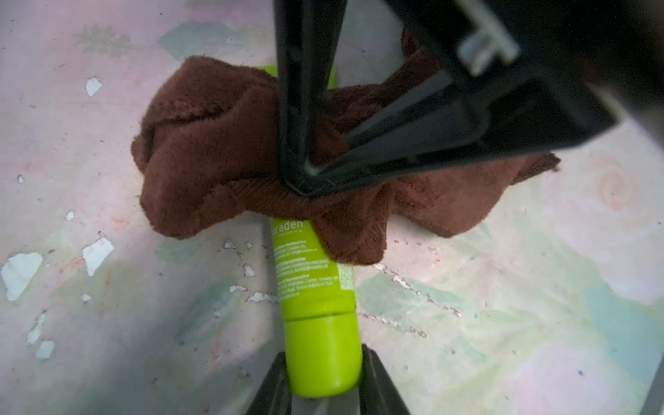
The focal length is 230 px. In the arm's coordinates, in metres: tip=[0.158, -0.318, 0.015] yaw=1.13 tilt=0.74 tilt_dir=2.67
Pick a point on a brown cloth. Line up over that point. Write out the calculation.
Brown cloth: pixel (215, 154)
Spot straight below the gripper: (325, 350)
Error right in the picture: about -0.035 m
Error up in the picture: about 0.061 m
Picture right, in the arm's axes = (cos(yaw), sin(yaw)) = (cos(1.13), sin(1.13)) = (0.427, 0.904)
Picture up, in the arm's axes = (-sin(yaw), cos(yaw)) = (-0.904, 0.427)
Move = error right * picture right + error up * picture up = -0.035 * (0.427, 0.904) + 0.061 * (-0.904, 0.427) = (-0.070, -0.006) m
Target = tip + move = (0.158, -0.318) + (-0.070, -0.006) = (0.088, -0.324) m
Distance to move = sqrt((-0.070)^2 + (-0.006)^2) = 0.070 m
Already lined up (within 0.02 m)? 0.070 >= 0.02, so no
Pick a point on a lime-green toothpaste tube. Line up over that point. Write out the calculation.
Lime-green toothpaste tube: pixel (312, 273)
Spot straight below the gripper: (325, 350)
Error right in the picture: about -0.006 m
Error up in the picture: about 0.028 m
Picture right, in the arm's axes = (cos(yaw), sin(yaw)) = (cos(1.13), sin(1.13)) = (0.427, 0.904)
Picture up, in the arm's axes = (-sin(yaw), cos(yaw)) = (-0.904, 0.427)
Move = error right * picture right + error up * picture up = -0.006 * (0.427, 0.904) + 0.028 * (-0.904, 0.427) = (-0.028, 0.007) m
Target = tip + move = (0.158, -0.318) + (-0.028, 0.007) = (0.130, -0.311) m
Distance to move = sqrt((-0.028)^2 + 0.007^2) = 0.029 m
Already lined up (within 0.02 m)? 0.029 >= 0.02, so no
